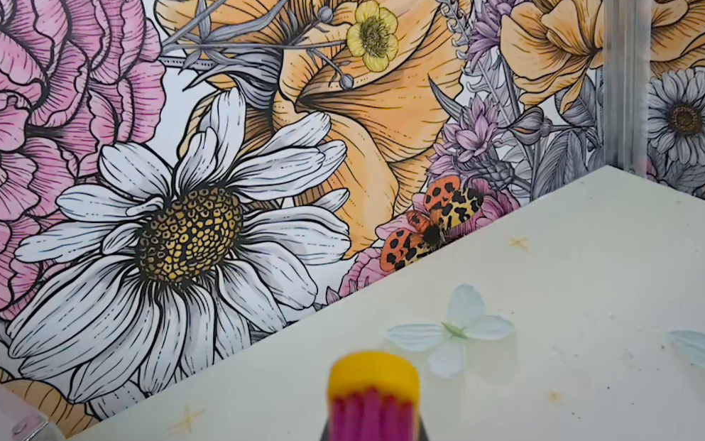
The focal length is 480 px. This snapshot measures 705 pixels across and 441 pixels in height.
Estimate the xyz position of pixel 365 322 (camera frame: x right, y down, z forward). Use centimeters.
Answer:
(1.5, 9.5, 50.3)

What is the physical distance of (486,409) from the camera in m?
0.39

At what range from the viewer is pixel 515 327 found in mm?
452

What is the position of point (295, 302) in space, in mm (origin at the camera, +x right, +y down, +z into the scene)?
(-61, 82, 544)

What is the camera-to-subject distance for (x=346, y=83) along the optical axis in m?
0.47

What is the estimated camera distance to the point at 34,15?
1.172ft

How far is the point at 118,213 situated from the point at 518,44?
1.502ft

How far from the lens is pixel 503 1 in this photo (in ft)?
1.68

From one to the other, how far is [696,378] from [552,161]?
12.91 inches

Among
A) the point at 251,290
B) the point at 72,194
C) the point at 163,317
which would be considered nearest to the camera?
the point at 72,194

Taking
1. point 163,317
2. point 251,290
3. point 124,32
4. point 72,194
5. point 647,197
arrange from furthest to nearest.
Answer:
point 647,197 > point 251,290 > point 163,317 > point 72,194 > point 124,32

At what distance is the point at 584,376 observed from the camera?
15.44 inches

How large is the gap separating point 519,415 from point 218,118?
1.125ft

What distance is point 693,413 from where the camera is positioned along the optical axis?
1.135 feet

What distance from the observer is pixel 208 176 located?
0.45m

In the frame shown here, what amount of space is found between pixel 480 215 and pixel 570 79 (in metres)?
0.20

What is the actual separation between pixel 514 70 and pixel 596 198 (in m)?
0.18

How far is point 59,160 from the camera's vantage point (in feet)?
1.31

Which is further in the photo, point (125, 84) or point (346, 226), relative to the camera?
point (346, 226)

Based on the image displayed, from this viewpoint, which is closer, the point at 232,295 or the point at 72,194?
the point at 72,194

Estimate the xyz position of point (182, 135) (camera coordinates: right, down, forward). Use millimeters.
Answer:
(-151, -73, 430)

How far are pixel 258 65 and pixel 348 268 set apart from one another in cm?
23.7

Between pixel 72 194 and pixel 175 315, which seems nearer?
pixel 72 194
